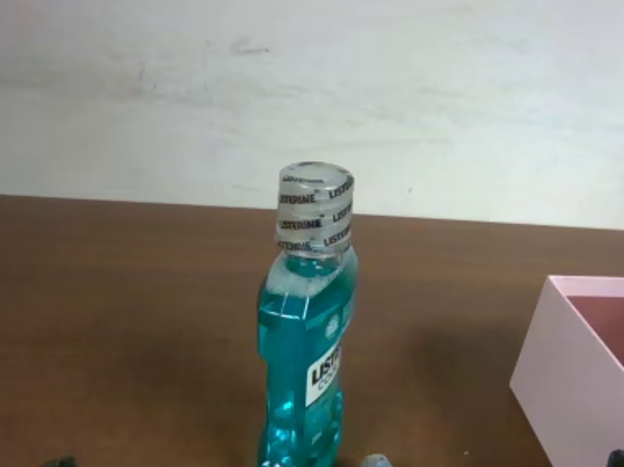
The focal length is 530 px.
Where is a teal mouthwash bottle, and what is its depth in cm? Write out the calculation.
Position in the image: (311, 278)
Endpoints: (258, 328), (340, 337)
Size in the image = √((340 − 258)² + (337 − 328)²) = 82 px
Physical size ≈ 3.8 cm
Depth = focal length × physical size / size in the image = 530 × 3.8 / 82 = 24.6 cm
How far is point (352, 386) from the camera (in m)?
0.372
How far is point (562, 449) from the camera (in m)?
0.316
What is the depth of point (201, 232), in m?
0.554
